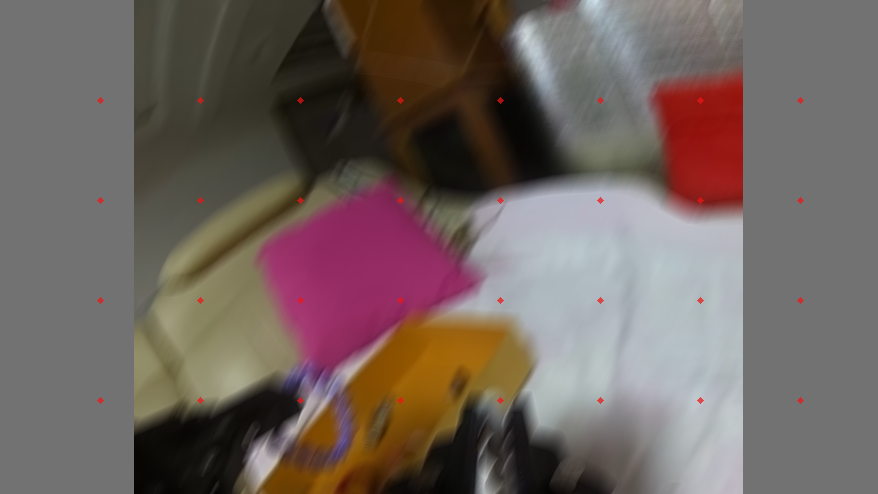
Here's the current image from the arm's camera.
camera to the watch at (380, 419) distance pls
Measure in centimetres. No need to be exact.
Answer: Around 38 centimeters.
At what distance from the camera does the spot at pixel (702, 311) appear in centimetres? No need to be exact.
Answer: Around 29 centimeters.
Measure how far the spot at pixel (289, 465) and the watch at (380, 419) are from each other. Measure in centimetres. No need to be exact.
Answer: Around 14 centimeters.
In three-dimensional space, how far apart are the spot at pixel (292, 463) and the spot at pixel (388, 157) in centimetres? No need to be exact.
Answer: Around 442 centimeters.
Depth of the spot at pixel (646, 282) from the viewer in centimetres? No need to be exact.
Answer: Around 40 centimeters.
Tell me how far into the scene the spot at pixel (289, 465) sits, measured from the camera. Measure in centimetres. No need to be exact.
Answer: Around 33 centimeters.
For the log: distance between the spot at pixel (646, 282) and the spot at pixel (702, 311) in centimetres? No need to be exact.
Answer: Around 11 centimeters.
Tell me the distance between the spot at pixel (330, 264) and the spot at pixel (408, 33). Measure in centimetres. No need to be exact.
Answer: Around 80 centimeters.
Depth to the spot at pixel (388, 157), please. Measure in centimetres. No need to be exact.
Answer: Around 448 centimeters.
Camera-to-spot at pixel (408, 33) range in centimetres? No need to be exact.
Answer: Around 96 centimeters.
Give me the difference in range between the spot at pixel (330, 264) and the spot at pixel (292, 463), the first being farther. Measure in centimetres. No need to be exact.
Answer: Around 33 centimeters.
